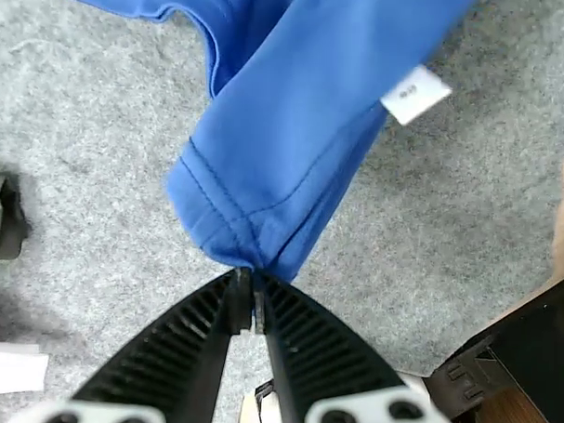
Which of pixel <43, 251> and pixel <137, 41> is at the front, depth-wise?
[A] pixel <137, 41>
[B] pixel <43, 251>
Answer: A
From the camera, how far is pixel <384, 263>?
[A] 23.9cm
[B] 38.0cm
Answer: A
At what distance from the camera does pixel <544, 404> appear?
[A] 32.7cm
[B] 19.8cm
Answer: B
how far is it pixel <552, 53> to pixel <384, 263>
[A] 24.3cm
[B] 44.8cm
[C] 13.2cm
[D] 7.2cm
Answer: C
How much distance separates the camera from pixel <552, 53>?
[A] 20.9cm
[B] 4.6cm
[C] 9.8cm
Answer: A
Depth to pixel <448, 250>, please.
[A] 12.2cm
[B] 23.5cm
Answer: B
